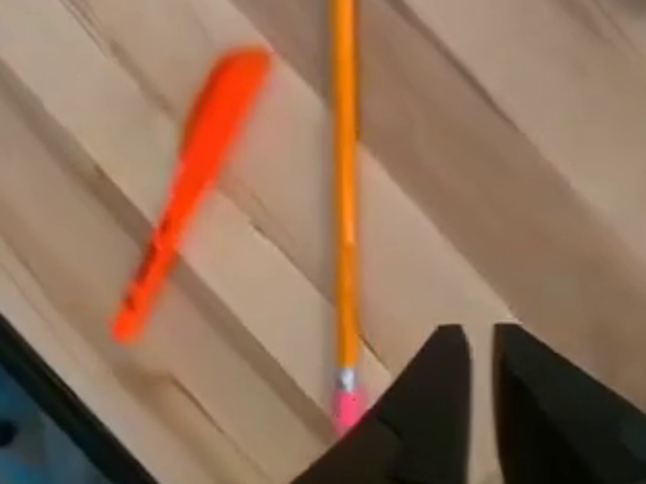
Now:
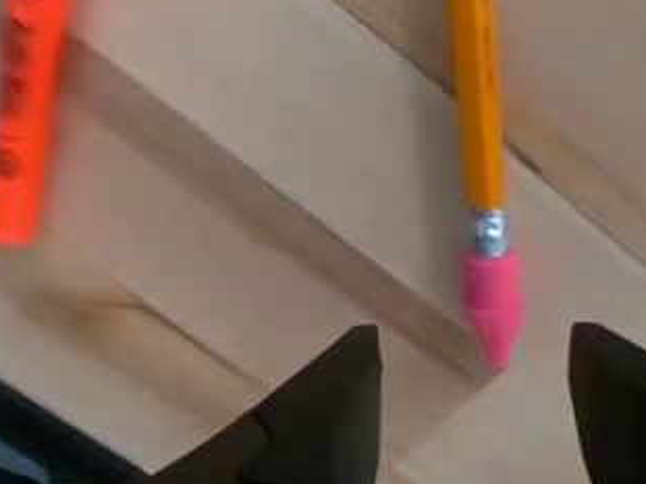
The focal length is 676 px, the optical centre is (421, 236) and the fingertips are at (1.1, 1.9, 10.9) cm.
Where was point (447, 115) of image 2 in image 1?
[331, 313]
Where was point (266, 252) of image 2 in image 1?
[245, 368]
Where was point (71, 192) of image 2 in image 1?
[157, 321]
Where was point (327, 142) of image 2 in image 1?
[279, 319]
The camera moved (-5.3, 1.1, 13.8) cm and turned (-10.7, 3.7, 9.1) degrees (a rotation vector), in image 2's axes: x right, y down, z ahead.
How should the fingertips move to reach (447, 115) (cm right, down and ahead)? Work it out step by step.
In image 1: (331, 313)
Lens distortion: small
With the camera's turn undone = (331, 313) rotated by (10.7, -3.7, -9.1) degrees = (290, 204)
Parallax in x = 290 - 447 = -157 px
Pixels from centre = 290 - 421 = -131 px
Depth = (focal length * move right - pixels from centre * move ahead) / parallax = (676 * (-5.3) - (-131) * 13.8) / (-157) = (-3582.8 - (-1807.8)) / (-157) = -1775 / (-157) = 11.3 cm
Right of the camera = (x - centre x) * depth / focal length = (447 - 421) * 11.3 / 676 = 0.4 cm
Down from the camera = (y - centre y) * depth / focal length = (115 - 236) * 11.3 / 676 = -2.0 cm
From the fingertips = (right, down, depth) - fingertips = (0.4, -2.0, 11.3) - (1.1, 1.9, 10.9) = (-0.7, -3.9, 0.4) cm
Between the fingers? no
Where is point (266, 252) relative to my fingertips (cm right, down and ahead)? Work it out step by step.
In image 1: (245, 368)
Lens distortion: small
With the camera's turn undone = (245, 368) rotated by (10.7, -3.7, -9.1) degrees = (215, 271)
Parallax in x = 215 - 266 = -51 px
Pixels from centre = 215 - 421 = -206 px
Depth = (focal length * move right - pixels from centre * move ahead) / parallax = (676 * (-5.3) - (-206) * 13.8) / (-51) = (-3582.8 - (-2842.8)) / (-51) = -740 / (-51) = 14.5 cm
Right of the camera = (x - centre x) * depth / focal length = (266 - 421) * 14.5 / 676 = -3.3 cm
Down from the camera = (y - centre y) * depth / focal length = (252 - 236) * 14.5 / 676 = 0.3 cm
From the fingertips = (right, down, depth) - fingertips = (-3.3, 0.3, 14.5) - (1.1, 1.9, 10.9) = (-4.4, -1.6, 3.6) cm
Between the fingers? no
